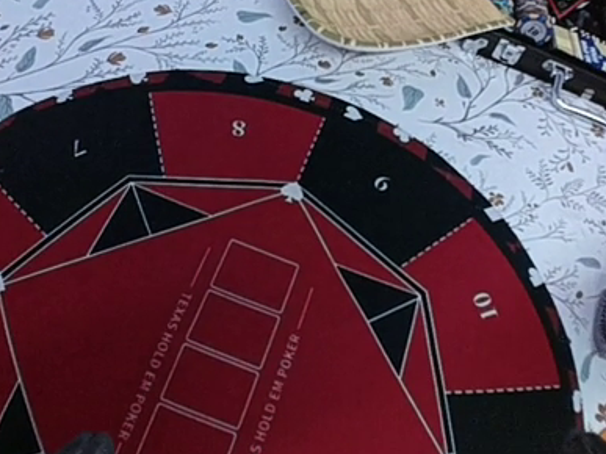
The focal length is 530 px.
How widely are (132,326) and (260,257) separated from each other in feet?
0.294

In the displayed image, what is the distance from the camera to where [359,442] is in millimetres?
282

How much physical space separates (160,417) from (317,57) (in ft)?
1.026

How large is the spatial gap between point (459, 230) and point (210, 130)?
0.630 feet

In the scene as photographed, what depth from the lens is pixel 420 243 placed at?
1.180 feet

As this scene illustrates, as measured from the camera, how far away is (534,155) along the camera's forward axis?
1.422 ft

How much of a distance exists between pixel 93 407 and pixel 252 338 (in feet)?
0.325

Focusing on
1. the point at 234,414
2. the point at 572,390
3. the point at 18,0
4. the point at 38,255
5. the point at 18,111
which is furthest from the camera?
the point at 18,0

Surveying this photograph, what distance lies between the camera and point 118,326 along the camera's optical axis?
29.0 cm

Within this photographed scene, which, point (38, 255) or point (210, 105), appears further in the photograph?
point (210, 105)

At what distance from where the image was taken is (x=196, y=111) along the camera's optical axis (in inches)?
14.98

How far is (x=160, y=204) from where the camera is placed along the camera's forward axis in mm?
336

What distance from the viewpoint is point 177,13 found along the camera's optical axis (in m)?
0.437

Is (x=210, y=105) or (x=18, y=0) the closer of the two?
(x=210, y=105)

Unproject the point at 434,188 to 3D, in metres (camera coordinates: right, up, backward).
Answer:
(0.097, 0.028, -0.387)

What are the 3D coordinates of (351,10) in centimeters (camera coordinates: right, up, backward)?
(4.4, 20.4, -47.4)

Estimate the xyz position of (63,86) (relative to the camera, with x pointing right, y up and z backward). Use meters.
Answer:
(-0.184, 0.104, -0.371)

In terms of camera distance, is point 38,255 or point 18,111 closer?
point 38,255

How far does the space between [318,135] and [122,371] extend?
0.711 feet

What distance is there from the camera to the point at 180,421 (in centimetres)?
27.0

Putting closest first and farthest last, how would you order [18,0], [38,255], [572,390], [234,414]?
[234,414], [38,255], [572,390], [18,0]

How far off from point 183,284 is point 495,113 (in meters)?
0.311

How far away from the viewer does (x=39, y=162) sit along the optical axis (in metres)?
0.332
